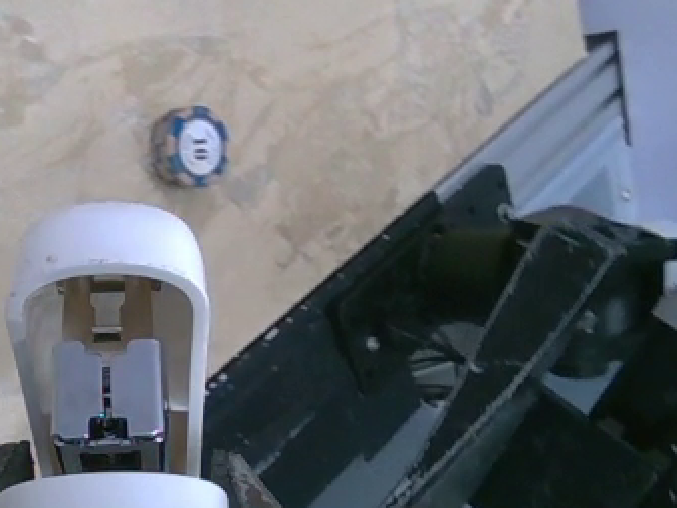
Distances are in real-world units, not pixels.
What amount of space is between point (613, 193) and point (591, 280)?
0.58 m

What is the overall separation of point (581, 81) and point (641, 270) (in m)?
0.52

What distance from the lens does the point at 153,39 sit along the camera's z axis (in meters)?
0.42

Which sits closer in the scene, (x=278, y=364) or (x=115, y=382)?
(x=115, y=382)

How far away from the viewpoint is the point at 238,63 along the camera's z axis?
0.47m

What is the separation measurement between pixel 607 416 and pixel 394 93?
1.109 feet

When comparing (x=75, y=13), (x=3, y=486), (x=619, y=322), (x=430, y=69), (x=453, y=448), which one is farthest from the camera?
(x=430, y=69)

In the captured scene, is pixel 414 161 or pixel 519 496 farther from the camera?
pixel 414 161

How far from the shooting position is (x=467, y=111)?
2.103 feet

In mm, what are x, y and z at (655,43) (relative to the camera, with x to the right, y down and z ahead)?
(247, -167, 766)

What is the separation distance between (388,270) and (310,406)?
102 mm

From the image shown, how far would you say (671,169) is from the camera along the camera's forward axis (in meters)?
0.81

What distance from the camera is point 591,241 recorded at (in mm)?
254

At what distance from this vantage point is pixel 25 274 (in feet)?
0.37

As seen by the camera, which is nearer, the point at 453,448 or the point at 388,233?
the point at 453,448

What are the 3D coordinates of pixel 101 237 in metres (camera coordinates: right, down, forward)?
(-0.032, -0.002, 0.113)

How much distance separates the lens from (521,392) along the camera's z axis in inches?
10.17

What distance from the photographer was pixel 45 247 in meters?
0.11

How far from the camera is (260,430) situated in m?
0.49

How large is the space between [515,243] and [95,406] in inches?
17.85

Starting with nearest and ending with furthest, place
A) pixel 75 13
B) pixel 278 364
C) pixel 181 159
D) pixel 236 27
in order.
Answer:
pixel 75 13
pixel 181 159
pixel 236 27
pixel 278 364

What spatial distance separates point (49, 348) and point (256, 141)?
0.37 m

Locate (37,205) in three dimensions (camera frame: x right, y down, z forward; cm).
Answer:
(-13.7, -2.3, 37.9)
